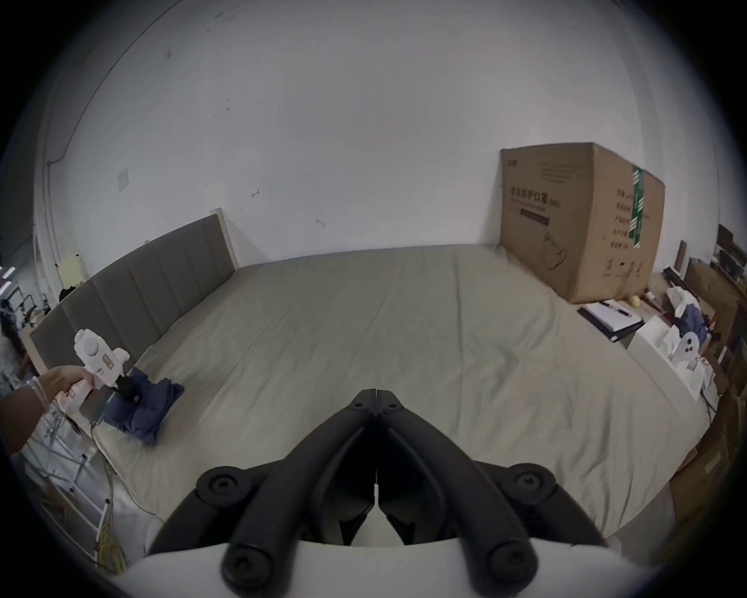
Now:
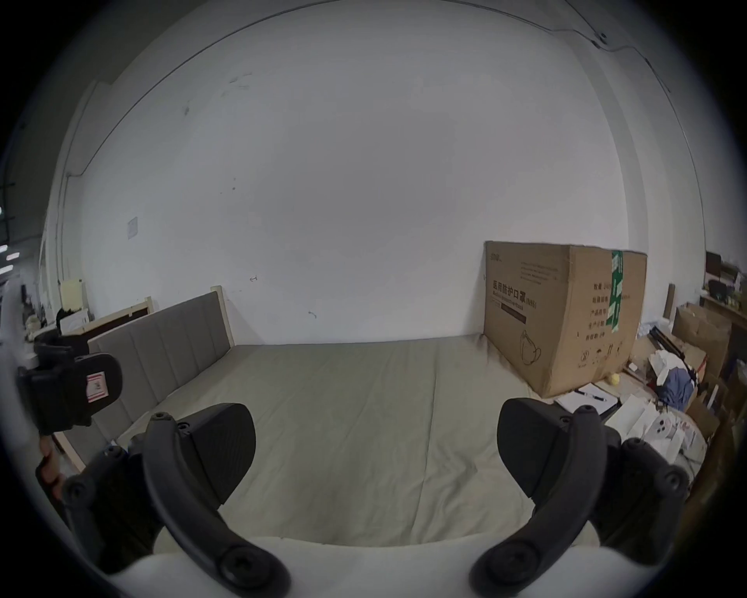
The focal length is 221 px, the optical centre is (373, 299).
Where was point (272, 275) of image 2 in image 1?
[276, 187]
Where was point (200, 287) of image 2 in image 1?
[200, 215]
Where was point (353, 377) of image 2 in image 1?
[368, 277]
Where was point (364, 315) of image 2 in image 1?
[376, 220]
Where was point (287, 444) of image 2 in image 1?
[301, 344]
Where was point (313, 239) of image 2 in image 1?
[319, 144]
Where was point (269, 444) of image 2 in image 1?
[280, 347]
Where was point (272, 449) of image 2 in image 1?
[284, 352]
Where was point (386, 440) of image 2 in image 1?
[413, 331]
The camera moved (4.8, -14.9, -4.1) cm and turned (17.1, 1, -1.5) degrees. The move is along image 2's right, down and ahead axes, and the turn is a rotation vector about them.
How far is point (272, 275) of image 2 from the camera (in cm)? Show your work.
Same point in image 1: (276, 187)
Lens distortion: too large to triangulate
Estimated depth ≈ 114.1 cm
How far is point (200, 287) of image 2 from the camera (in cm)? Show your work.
Same point in image 1: (200, 215)
Lens distortion: too large to triangulate
Estimated depth ≈ 119.0 cm
